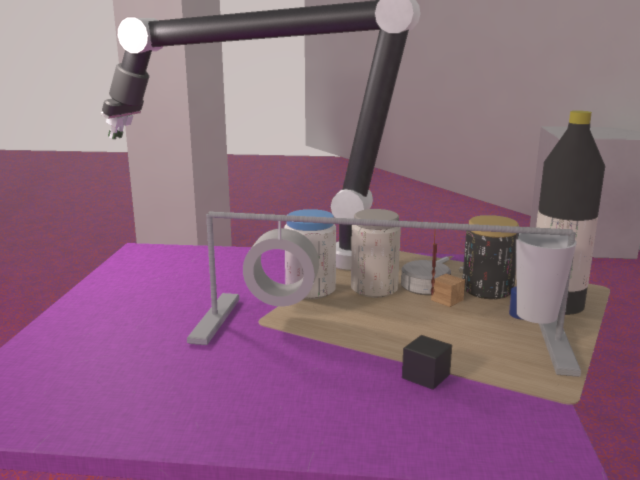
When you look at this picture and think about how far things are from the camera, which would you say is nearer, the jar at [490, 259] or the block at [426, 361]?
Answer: block
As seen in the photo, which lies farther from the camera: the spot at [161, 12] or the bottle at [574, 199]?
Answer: spot at [161, 12]
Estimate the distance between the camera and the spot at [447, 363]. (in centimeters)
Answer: 80.9
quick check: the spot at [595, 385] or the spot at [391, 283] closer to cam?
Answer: spot at [391, 283]
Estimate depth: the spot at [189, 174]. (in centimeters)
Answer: 227.9
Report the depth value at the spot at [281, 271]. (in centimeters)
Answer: 117.9
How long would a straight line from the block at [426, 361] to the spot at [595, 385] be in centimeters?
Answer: 145.1
